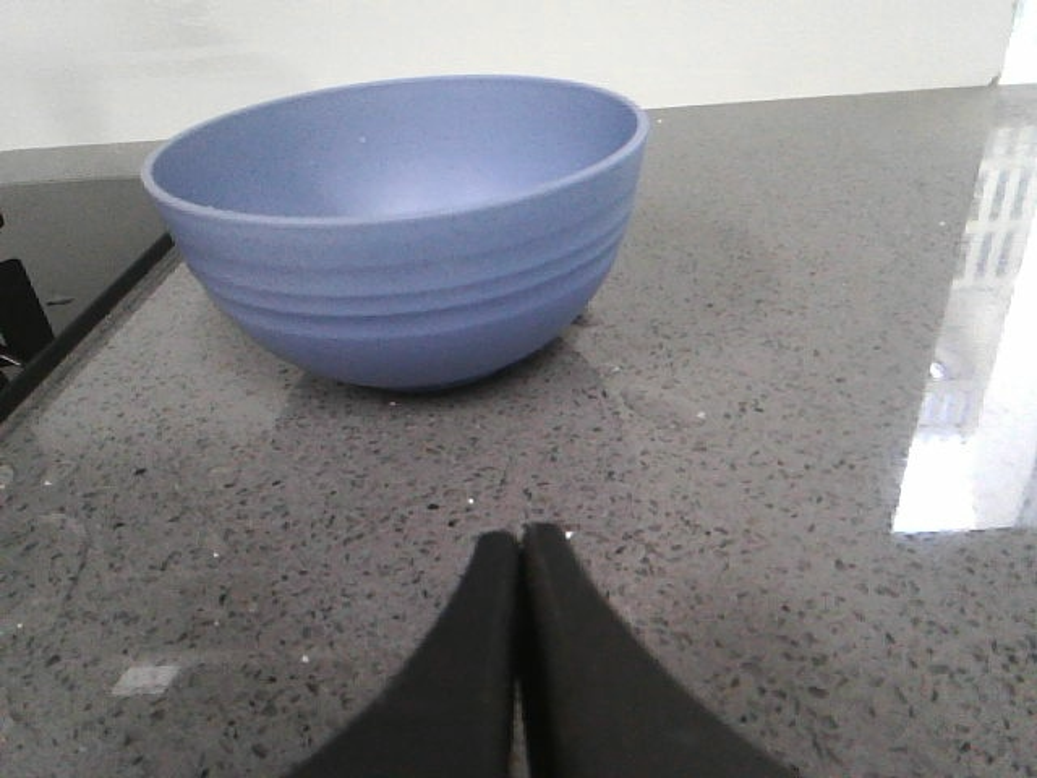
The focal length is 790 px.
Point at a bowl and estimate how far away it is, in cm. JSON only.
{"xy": [397, 227], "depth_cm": 18.1}
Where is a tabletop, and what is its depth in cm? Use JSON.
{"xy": [776, 407], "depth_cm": 23.5}
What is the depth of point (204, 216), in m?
0.191
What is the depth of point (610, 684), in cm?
7.4
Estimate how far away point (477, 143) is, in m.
0.310
